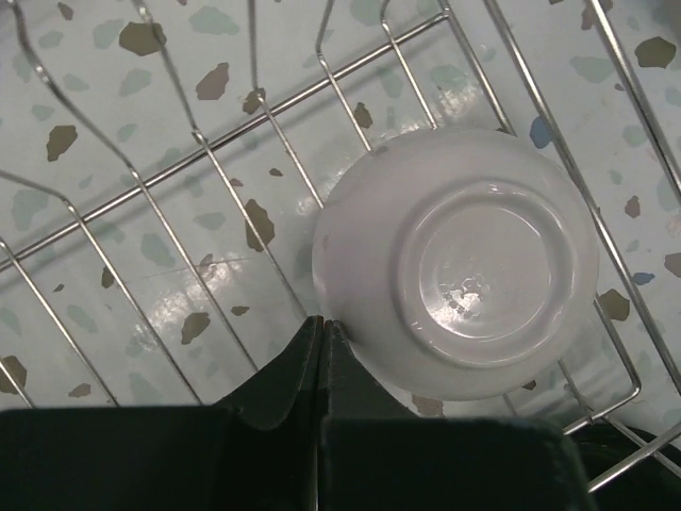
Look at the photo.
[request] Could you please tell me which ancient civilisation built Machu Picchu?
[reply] Machu Picchu was built by the Inca civilisation.
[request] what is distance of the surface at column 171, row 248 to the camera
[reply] It's about 7.9 inches away.
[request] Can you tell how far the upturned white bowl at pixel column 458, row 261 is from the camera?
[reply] That's 4.8 inches.
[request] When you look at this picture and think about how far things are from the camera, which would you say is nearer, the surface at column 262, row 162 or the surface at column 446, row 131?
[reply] That's the surface at column 446, row 131.
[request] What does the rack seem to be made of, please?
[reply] The rack seems to be made of shiny metal wire.
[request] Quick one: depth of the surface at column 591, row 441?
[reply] It's about 7.9 inches away.
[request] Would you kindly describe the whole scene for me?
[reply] A white bowl rests upside down in a wire rack, above a pale surface speckled with brown, green and a few blue patches. The dark fingers of a gripper reach in from the bottom edge, close to the bowl.
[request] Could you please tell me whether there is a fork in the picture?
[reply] No, there is no fork to be seen in the picture.
